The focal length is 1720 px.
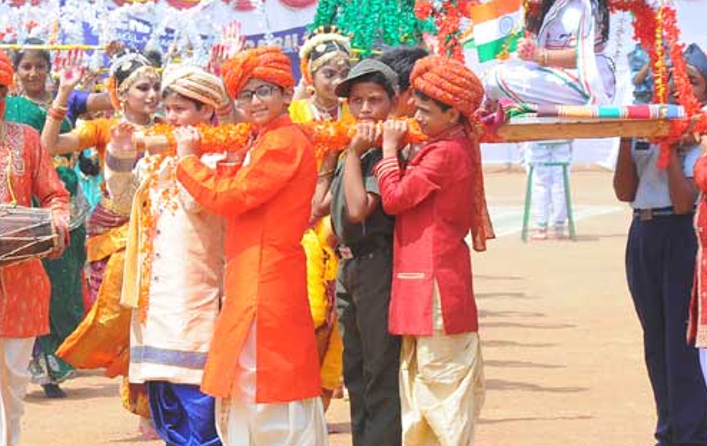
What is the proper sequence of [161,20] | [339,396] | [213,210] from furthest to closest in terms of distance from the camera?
[161,20]
[339,396]
[213,210]

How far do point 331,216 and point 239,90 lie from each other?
0.69 m

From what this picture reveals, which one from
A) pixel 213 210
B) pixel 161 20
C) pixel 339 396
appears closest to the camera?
pixel 213 210

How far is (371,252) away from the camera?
712 centimetres

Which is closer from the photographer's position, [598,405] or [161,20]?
[598,405]

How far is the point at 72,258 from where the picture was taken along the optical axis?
33.0ft

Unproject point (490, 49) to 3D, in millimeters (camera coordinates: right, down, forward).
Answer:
(1327, -1689, 16720)

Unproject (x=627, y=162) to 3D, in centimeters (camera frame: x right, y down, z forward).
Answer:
(120, -27, 757)

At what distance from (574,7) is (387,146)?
1.29m

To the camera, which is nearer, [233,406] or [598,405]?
[233,406]

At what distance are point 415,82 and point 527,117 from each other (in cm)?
57

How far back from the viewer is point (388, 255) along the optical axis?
711cm

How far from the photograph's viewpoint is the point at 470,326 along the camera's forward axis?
688cm

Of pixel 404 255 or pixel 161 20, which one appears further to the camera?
pixel 161 20

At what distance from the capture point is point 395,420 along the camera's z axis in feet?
23.4

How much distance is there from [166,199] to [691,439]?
2445 millimetres

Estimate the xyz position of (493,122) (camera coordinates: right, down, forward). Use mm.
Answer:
(575, -416, 7107)

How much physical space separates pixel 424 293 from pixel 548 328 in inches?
218

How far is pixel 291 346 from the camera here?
6.82 meters

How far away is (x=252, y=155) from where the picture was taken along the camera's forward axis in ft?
22.3

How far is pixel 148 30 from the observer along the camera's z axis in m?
19.1

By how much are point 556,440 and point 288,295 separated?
79.8 inches

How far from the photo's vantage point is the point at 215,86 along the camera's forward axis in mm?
7056
